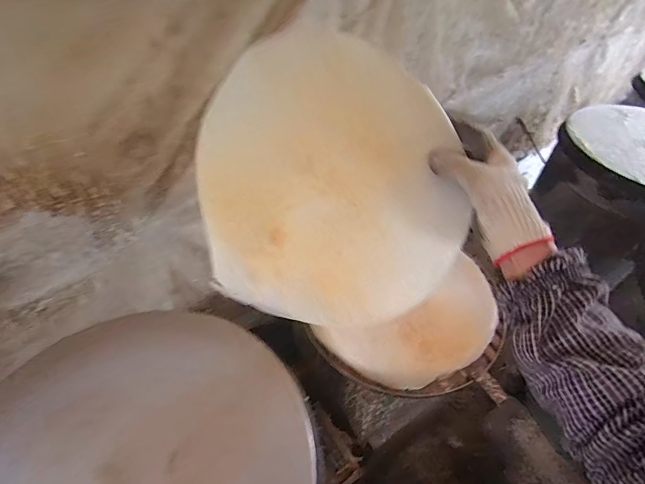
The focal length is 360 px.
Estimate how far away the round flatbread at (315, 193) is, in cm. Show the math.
Opposite edges: (315, 26), (315, 325)
True size ≈ 38.0 cm
Apparent size = 325 - 26 = 299 px
Depth = focal length · true size / apparent size = 360 · 38.0 / 299 = 45.8 cm
